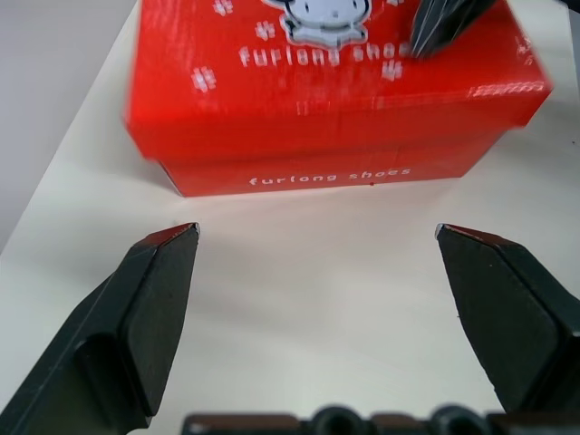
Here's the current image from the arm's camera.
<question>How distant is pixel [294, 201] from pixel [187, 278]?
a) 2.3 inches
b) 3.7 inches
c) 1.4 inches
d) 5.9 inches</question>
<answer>d) 5.9 inches</answer>
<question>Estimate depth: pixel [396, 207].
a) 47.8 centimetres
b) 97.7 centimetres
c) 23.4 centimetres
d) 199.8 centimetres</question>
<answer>c) 23.4 centimetres</answer>
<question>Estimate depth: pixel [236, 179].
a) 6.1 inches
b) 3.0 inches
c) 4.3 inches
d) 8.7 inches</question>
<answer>d) 8.7 inches</answer>
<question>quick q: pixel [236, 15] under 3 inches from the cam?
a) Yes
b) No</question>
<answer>b) No</answer>
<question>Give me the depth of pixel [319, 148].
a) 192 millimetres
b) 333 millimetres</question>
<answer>a) 192 millimetres</answer>
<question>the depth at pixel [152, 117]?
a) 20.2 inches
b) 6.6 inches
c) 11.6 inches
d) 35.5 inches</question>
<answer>b) 6.6 inches</answer>
